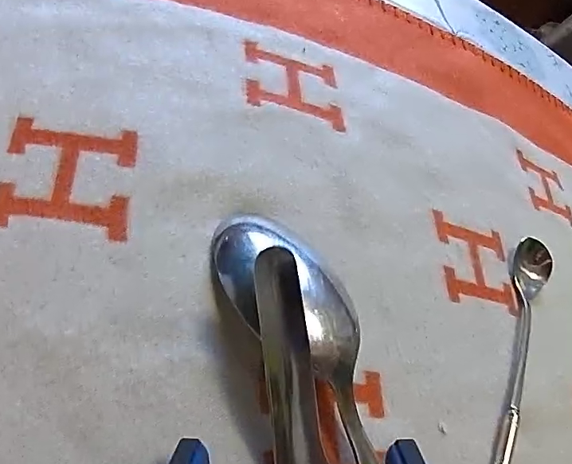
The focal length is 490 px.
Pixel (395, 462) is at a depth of 10.1 cm.
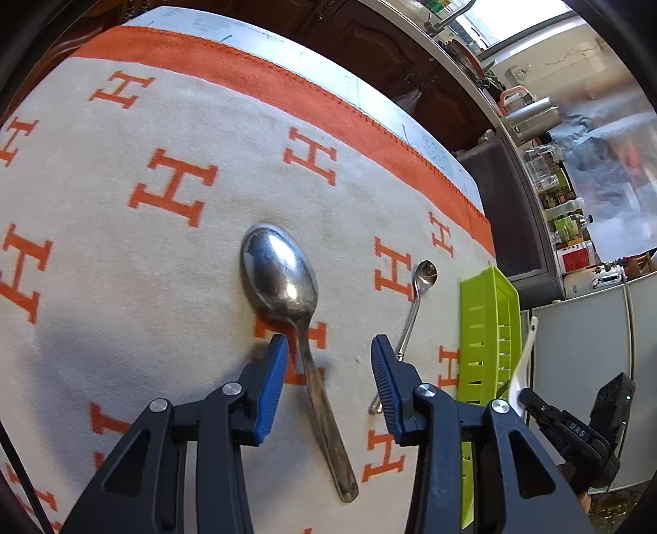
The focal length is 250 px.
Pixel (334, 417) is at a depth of 13.7 cm.
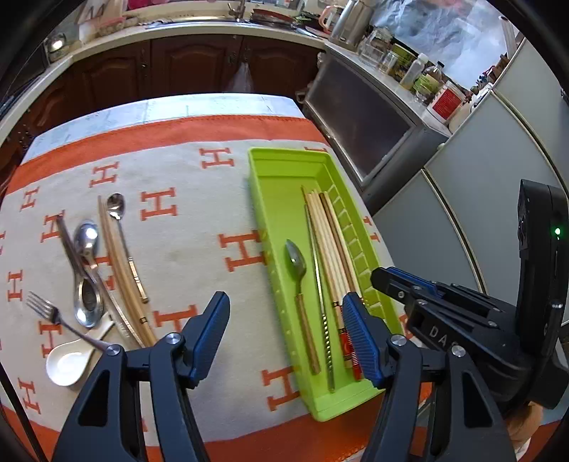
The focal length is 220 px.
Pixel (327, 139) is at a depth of 81.7 cm.
